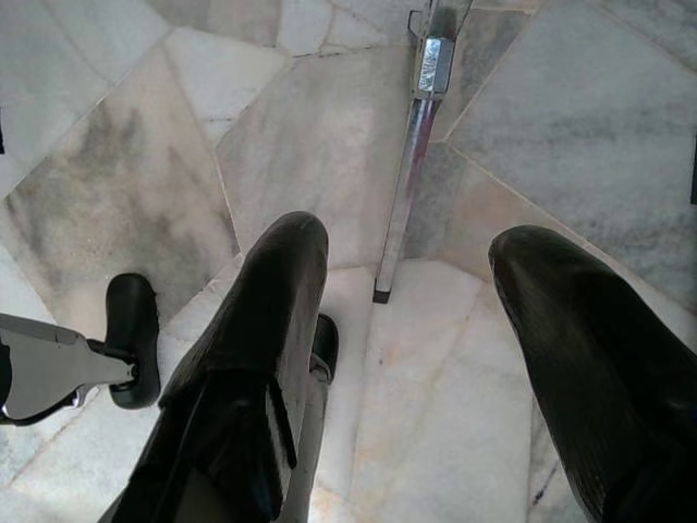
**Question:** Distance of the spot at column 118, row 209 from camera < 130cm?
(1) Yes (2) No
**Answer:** (1) Yes

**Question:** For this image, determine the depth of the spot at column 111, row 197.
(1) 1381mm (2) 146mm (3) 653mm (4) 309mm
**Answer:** (3) 653mm

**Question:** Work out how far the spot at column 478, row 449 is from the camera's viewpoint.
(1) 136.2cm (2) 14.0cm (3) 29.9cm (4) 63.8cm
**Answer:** (4) 63.8cm

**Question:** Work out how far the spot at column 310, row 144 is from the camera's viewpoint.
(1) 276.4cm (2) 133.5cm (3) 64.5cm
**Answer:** (3) 64.5cm

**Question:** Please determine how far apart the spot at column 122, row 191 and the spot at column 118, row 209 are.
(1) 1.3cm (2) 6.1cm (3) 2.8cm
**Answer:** (3) 2.8cm

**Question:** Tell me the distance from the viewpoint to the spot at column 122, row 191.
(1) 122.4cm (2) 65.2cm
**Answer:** (2) 65.2cm

